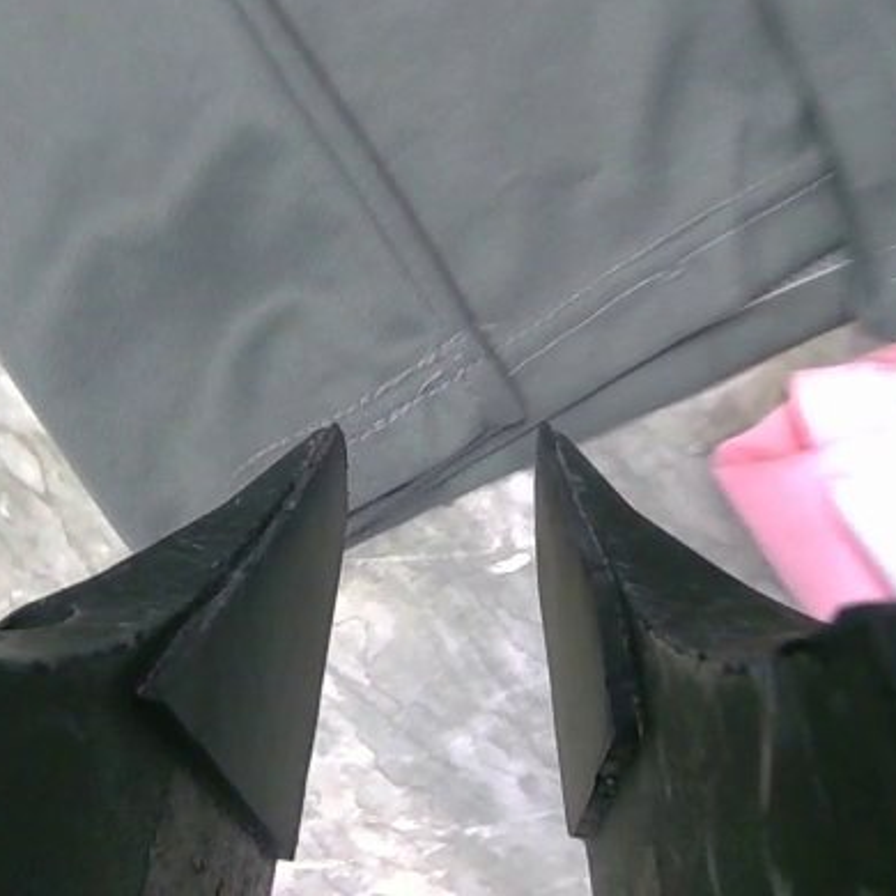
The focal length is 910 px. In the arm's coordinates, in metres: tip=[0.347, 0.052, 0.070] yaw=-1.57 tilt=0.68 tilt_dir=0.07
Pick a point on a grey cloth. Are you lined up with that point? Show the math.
Grey cloth: at (437, 125)
Going straight down, the gripper lands at: (461, 369)
Gap right in the picture ≈ -0.006 m
Gap up in the picture ≈ 0.055 m
Picture right, in the arm's axes = (cos(yaw), sin(yaw)) = (cos(-1.57), sin(-1.57)) = (0.001, -1.000)
Picture up, in the arm's axes = (-sin(yaw), cos(yaw)) = (1.000, 0.001)
Move = gap right × picture right + gap up × picture up = -0.006 × (0.001, -1.000) + 0.055 × (1.000, 0.001) = (0.055, 0.006) m
New position = tip + move = (0.347, 0.052) + (0.055, 0.006) = (0.402, 0.058) m
Distance to move = √(0.055² + 0.006²) = 0.055 m
Lined up (within 0.02 m)? 0.055 ≥ 0.02, so no
